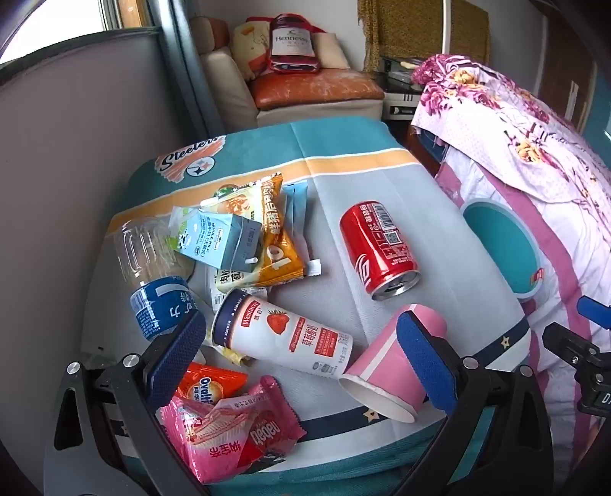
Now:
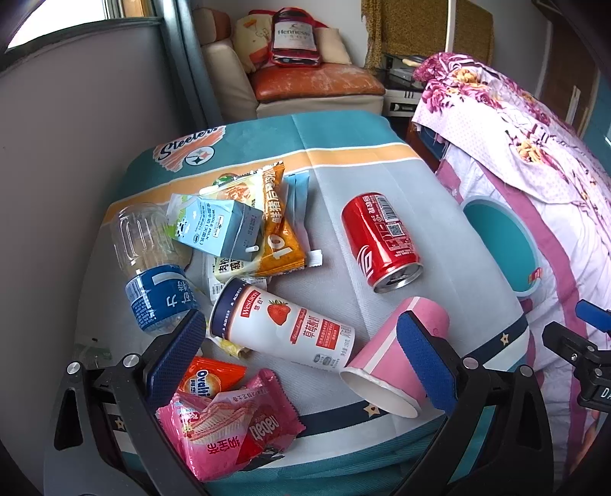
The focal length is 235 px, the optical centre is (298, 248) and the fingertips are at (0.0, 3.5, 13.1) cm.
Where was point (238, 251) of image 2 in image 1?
[238, 262]
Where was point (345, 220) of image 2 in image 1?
[343, 229]
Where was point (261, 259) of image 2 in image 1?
[260, 270]
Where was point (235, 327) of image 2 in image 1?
[236, 336]
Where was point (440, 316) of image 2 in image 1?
[437, 324]
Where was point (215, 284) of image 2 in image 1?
[217, 295]
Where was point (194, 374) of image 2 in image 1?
[197, 381]
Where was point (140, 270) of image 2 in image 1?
[144, 282]
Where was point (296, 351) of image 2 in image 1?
[296, 359]
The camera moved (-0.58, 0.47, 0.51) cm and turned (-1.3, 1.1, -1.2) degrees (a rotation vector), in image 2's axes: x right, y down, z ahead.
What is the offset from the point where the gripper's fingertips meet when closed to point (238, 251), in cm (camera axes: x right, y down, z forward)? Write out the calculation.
In image 1: (238, 262)
Lens distortion: small
Corrected for the turn = (238, 262) rotated by (1.3, -1.1, 1.2) degrees = (233, 255)
Disparity in x = 233 - 238 = -5 px, too small to triangulate
Depth by eye ≈ 19.1 cm
Right of the camera = (x - centre x) * depth / focal length = (238 - 298) * 19.1 / 235 = -4.9 cm
Down from the camera = (y - centre y) * depth / focal length = (251 - 248) * 19.1 / 235 = 0.2 cm
Offset = (right, down, depth) - fingertips = (-4.9, 0.2, 19.1) - (0.0, 3.5, 13.1) = (-4.9, -3.3, 6.0) cm
Between the fingers? no
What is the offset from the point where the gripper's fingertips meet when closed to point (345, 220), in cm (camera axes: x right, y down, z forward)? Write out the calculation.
In image 1: (343, 229)
Lens distortion: small
Corrected for the turn = (343, 229) rotated by (1.3, -1.1, 1.2) degrees = (339, 225)
Disparity in x = 339 - 345 = -6 px, too small to triangulate
Depth by eye ≈ 24.6 cm
Right of the camera = (x - centre x) * depth / focal length = (345 - 298) * 24.6 / 235 = 4.9 cm
Down from the camera = (y - centre y) * depth / focal length = (220 - 248) * 24.6 / 235 = -2.9 cm
Offset = (right, down, depth) - fingertips = (4.9, -2.9, 24.6) - (0.0, 3.5, 13.1) = (4.9, -6.4, 11.5) cm
Between the fingers? no
